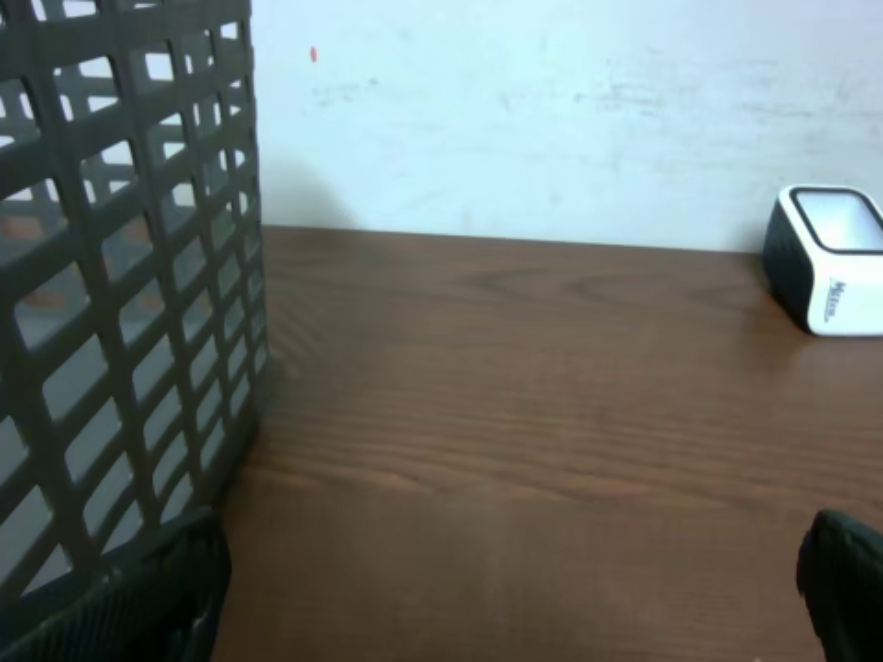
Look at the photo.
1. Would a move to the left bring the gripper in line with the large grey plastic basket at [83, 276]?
yes
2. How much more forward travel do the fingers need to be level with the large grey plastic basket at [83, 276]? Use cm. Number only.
8.8
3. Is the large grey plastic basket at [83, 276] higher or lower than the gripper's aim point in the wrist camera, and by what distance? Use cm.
up: 1.2
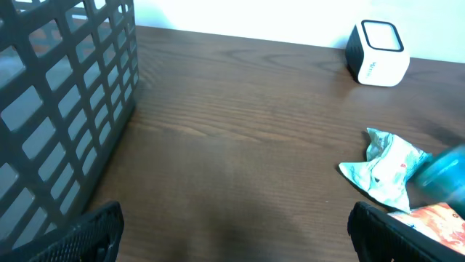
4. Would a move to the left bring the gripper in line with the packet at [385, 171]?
no
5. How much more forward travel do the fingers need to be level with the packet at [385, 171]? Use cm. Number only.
15.0
